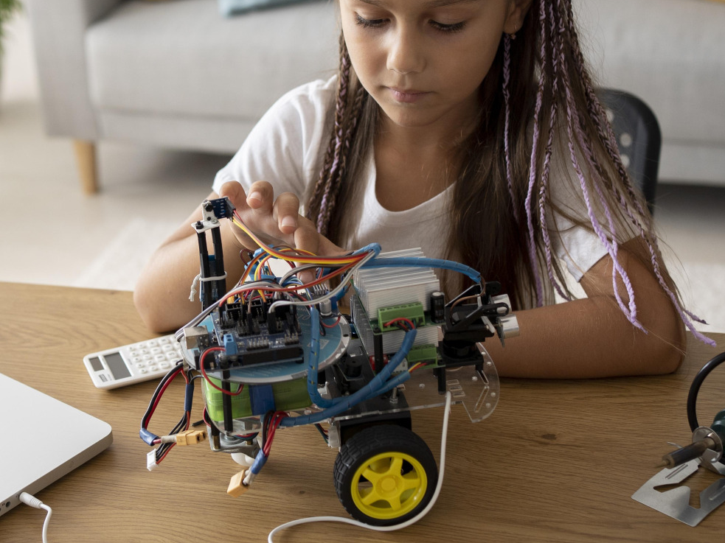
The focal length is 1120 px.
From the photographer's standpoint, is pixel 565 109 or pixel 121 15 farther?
pixel 121 15

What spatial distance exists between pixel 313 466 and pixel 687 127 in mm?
1717

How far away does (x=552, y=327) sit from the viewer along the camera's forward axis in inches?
36.2

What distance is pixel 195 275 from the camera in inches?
38.8

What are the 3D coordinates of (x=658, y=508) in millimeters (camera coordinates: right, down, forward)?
(199, 160, 799)

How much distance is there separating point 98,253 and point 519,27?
64.1 inches

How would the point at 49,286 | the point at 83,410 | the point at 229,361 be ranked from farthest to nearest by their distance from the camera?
the point at 49,286 → the point at 83,410 → the point at 229,361

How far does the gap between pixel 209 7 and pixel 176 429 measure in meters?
1.89

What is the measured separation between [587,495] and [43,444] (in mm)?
397

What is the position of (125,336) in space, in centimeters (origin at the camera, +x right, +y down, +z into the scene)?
(-21, 6, 100)

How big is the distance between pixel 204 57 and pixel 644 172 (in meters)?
1.48

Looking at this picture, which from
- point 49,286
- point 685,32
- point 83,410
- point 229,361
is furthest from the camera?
point 685,32

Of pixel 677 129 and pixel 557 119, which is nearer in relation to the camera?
pixel 557 119

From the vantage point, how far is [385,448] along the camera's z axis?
0.75 m

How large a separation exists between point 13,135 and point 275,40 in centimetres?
102

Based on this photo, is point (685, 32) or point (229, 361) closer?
point (229, 361)

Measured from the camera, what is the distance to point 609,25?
2.35 metres

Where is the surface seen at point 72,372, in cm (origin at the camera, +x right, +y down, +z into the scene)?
(-25, 9, 94)

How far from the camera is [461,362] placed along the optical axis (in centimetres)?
78

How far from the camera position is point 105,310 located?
3.38 ft

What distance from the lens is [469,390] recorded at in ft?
2.61

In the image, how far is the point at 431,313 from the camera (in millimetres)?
757

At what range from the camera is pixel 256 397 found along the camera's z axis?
74cm
